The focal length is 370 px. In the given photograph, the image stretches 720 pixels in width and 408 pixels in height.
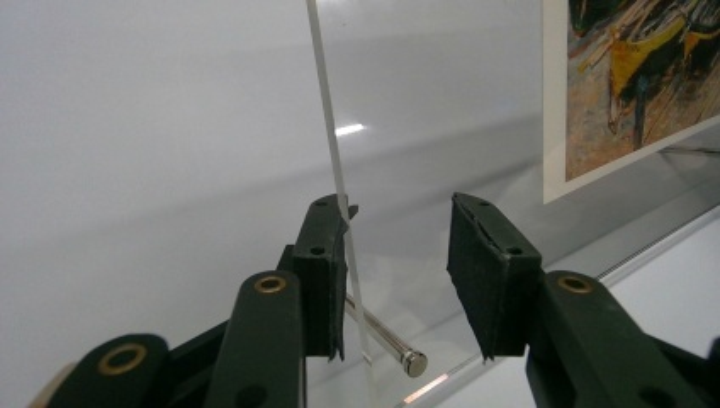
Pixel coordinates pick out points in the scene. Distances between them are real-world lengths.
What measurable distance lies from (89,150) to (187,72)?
8.2 cm

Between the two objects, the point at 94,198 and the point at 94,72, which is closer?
the point at 94,198

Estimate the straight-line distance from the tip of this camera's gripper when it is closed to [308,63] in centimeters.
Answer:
19.8

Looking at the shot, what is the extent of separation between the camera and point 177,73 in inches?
9.33

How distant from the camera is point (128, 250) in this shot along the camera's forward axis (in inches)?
6.83

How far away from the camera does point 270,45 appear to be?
0.276 metres

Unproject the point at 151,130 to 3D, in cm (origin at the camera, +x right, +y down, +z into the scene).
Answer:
(-11.7, -4.2, 20.5)

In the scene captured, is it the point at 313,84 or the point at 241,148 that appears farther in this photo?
the point at 313,84

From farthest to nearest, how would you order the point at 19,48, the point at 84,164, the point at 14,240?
the point at 19,48 → the point at 84,164 → the point at 14,240

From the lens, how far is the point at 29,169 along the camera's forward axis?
6.93 inches

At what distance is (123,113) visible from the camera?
0.209m

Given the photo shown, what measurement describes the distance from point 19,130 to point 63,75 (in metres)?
0.048

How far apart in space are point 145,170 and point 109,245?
0.041 meters

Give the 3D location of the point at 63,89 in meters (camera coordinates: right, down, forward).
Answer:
(-0.171, -0.066, 0.210)

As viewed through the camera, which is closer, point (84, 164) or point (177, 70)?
point (84, 164)

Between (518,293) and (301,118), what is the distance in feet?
0.624

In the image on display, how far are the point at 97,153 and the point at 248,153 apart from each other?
0.075m

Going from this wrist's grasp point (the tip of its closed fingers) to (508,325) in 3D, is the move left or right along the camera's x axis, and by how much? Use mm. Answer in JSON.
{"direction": "right", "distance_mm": 22}

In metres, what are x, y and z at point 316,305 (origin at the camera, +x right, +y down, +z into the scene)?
(-0.010, 0.022, 0.081)

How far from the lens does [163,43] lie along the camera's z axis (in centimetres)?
25.3

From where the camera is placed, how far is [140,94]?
220mm

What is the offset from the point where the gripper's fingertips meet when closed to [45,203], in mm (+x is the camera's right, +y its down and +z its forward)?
(-154, -8, 54)

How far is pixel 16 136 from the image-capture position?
185 millimetres

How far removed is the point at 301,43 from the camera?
0.936 feet

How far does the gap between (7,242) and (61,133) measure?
0.064 m

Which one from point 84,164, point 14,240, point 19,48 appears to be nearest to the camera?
point 14,240
